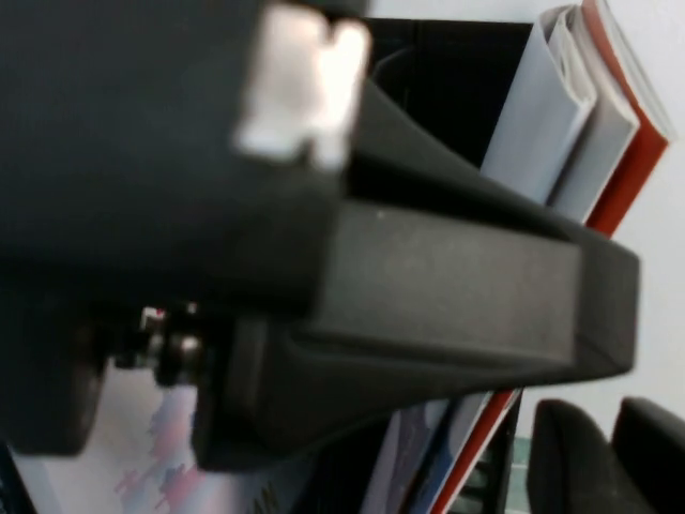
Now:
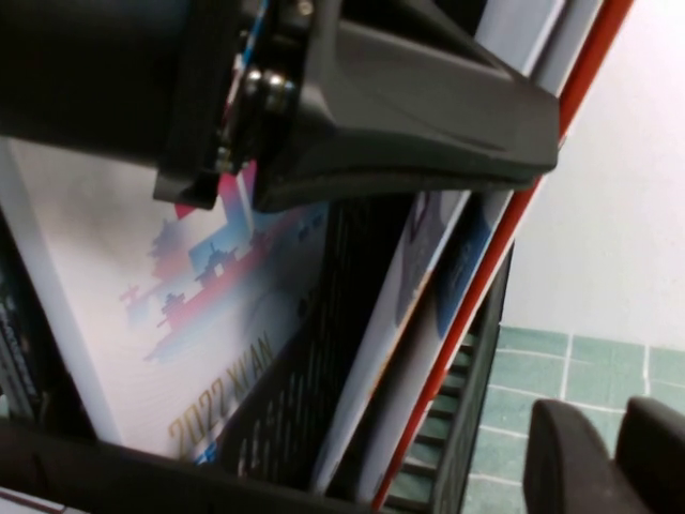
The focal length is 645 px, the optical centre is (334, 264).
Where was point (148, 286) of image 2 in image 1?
[145, 468]
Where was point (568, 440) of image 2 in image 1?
on the gripper
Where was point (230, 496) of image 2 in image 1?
out of view
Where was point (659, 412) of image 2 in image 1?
on the gripper
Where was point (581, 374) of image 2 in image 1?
hidden
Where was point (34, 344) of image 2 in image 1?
out of view
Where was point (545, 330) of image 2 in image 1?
hidden
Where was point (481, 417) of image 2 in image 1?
out of view
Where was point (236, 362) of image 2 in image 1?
out of view
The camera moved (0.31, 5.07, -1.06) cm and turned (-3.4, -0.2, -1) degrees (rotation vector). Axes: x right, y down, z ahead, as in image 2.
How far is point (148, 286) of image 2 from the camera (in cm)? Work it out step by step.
In image 1: (145, 468)
Lens distortion: small
Without the rotation = (145, 468) rotated by (3.4, 0.2, 1) degrees = (147, 423)
Parallax in y = 423 − 286 = 137 px
Pixels from centre = 423 − 264 = 159 px
Depth = (focal length × move down − pixels from centre × move ahead) ÷ parallax = (645 × 5.07 − 159 × (-1.06)) ÷ 137 = (3270.15 − (-168.54)) ÷ 137 = 3438.69 ÷ 137 = 25.1 cm
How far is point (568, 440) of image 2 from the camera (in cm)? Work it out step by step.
In image 1: it moves with the camera, so can't triangulate
Depth ≈ 9.5 cm
